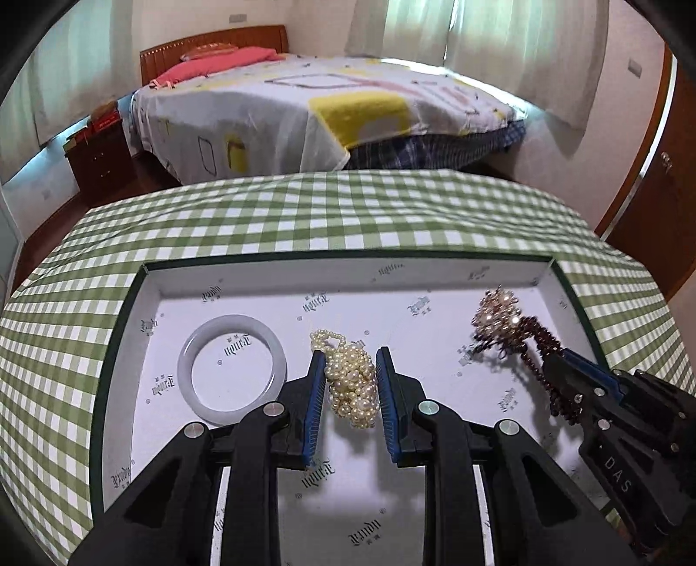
Which is closer: point (477, 310), point (180, 231)? -> Point (477, 310).
Looking at this photo, what's the depth of point (423, 102) in mm? -> 446mm.
Give me the range from the camera to point (134, 295). Report lengths in mm. -> 136mm.
